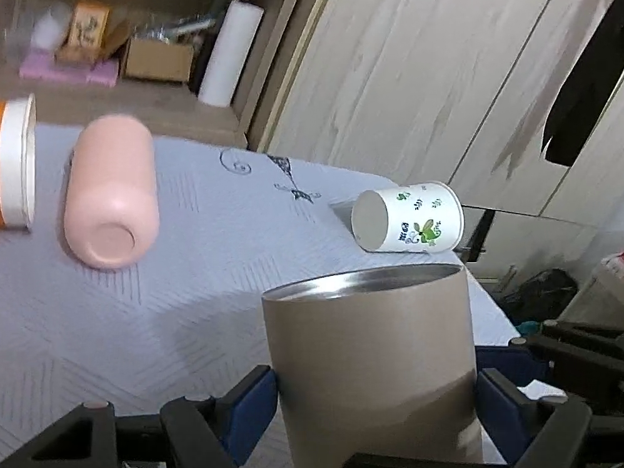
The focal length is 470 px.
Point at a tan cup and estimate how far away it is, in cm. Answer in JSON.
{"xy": [371, 353], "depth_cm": 12.1}
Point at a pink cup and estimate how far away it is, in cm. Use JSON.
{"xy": [110, 209], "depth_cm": 22.7}
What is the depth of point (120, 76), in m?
0.66
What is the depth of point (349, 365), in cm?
12.2
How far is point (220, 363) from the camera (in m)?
0.25
